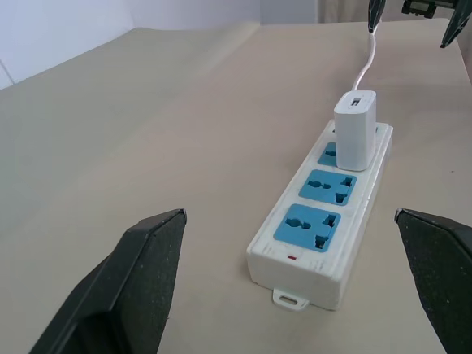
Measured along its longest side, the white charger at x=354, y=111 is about 2.3 in.
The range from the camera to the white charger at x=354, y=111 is 8.5 in.
